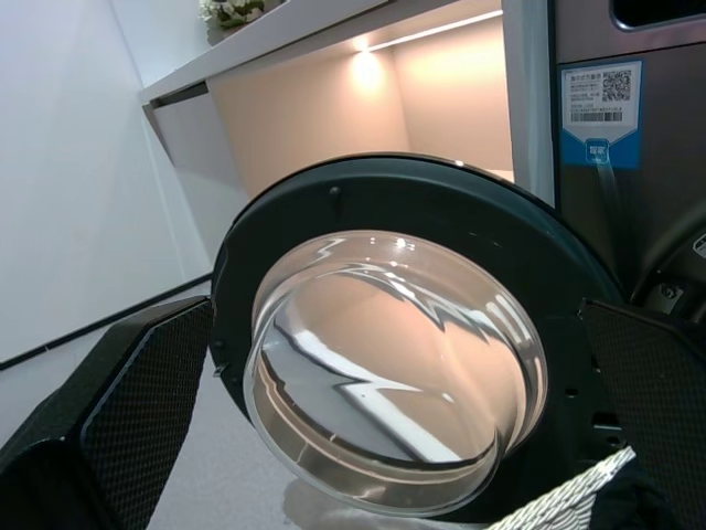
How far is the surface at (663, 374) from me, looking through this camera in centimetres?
8
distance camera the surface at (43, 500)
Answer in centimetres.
6
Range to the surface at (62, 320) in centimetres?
162
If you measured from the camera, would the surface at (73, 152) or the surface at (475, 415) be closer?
surface at (475, 415)
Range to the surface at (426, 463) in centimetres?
40
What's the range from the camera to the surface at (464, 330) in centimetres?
36
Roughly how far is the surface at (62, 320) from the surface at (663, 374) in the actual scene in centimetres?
194
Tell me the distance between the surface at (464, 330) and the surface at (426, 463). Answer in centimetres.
14
